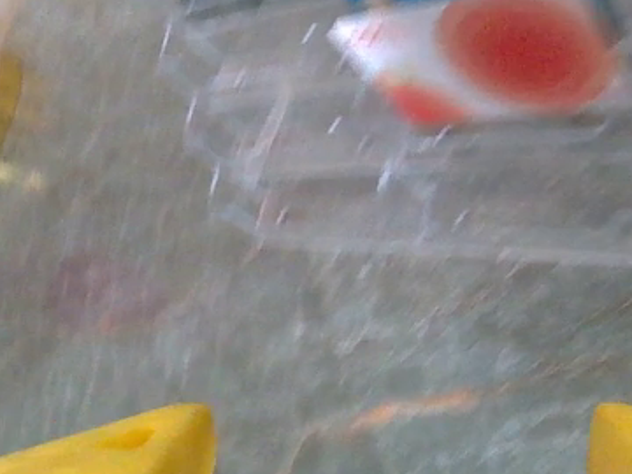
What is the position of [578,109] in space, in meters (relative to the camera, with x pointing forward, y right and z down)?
(0.207, 0.083, -0.040)

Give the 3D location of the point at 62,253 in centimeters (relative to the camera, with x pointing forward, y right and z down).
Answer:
(46.0, -16.0, 0.9)

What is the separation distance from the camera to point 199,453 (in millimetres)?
91

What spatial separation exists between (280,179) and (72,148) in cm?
22.7

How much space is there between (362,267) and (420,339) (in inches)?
1.70

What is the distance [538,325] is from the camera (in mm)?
224

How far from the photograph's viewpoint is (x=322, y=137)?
31.6cm

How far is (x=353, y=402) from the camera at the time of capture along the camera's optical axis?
0.876 ft

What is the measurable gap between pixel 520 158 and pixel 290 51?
3.90 inches

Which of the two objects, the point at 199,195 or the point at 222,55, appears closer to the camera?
the point at 222,55

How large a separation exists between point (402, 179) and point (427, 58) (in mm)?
75

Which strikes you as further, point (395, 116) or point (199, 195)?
point (199, 195)

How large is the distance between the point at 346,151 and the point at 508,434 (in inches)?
5.52

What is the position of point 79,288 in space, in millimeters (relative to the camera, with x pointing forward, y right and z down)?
(431, -139, 30)

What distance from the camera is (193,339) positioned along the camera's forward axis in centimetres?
34.4

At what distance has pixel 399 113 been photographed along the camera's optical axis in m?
0.253

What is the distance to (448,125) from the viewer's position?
24.3 cm

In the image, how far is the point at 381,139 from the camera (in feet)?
0.908

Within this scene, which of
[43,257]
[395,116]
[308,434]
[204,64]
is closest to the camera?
[395,116]

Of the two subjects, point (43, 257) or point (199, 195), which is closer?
point (199, 195)

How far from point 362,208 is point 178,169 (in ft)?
0.485

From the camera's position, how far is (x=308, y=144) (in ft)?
1.059

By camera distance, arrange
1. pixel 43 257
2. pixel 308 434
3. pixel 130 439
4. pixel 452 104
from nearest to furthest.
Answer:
pixel 130 439
pixel 452 104
pixel 308 434
pixel 43 257
